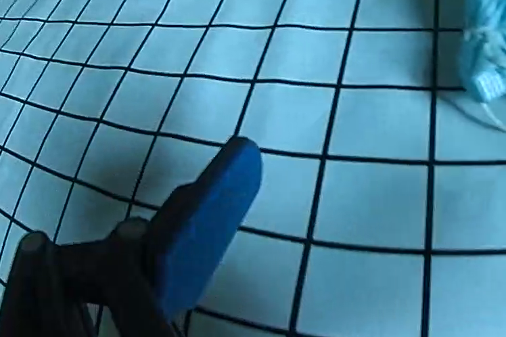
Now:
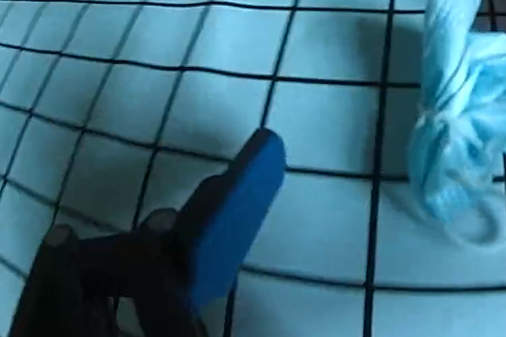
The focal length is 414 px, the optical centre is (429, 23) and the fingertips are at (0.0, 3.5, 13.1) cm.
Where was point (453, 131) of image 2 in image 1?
[490, 37]
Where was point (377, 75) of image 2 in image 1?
[430, 24]
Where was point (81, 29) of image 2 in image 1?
[172, 5]
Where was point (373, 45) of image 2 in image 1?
[425, 5]
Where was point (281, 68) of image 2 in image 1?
[356, 22]
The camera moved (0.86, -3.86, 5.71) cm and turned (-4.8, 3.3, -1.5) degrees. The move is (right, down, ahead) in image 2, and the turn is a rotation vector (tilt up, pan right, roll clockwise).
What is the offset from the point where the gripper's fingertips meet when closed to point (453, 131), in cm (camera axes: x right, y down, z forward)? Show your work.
In image 1: (490, 37)
Lens distortion: small
Corrected for the turn = (490, 37) rotated by (4.8, -3.3, 1.5) degrees = (466, 4)
Shift in y = 4 - 131 = -127 px
Pixels from centre = 4 - 23 = -19 px
Depth = (focal length · move down - pixels from centre · move ahead) / shift = (414 · (-3.86) - (-19) · 5.71) / (-127) = (-1598.04 - (-108.49)) / (-127) = -1489.55 / (-127) = 11.7 cm
Right of the camera = (x - centre x) · depth / focal length = (453 - 429) · 11.7 / 414 = 0.7 cm
Down from the camera = (y - centre y) · depth / focal length = (131 - 23) · 11.7 / 414 = 3.1 cm
Offset = (right, down, depth) - fingertips = (0.7, 3.1, 11.7) - (0.0, 3.5, 13.1) = (0.7, -0.4, -1.4) cm
Between the fingers? yes
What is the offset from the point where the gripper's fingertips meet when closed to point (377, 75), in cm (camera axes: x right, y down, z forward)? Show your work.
In image 1: (430, 24)
Lens distortion: small
Corrected for the turn = (430, 24) rotated by (4.8, -3.3, 1.5) degrees = (407, -11)
Shift in y = -11 - 75 = -86 px
Pixels from centre = -11 - 23 = -34 px
Depth = (focal length · move down - pixels from centre · move ahead) / shift = (414 · (-3.86) - (-34) · 5.71) / (-86) = (-1598.04 - (-194.14)) / (-86) = -1403.9 / (-86) = 16.3 cm
Right of the camera = (x - centre x) · depth / focal length = (377 - 429) · 16.3 / 414 = -2.0 cm
Down from the camera = (y - centre y) · depth / focal length = (75 - 23) · 16.3 / 414 = 2.0 cm
Offset = (right, down, depth) - fingertips = (-2.0, 2.0, 16.3) - (0.0, 3.5, 13.1) = (-2.0, -1.5, 3.2) cm
Between the fingers? no
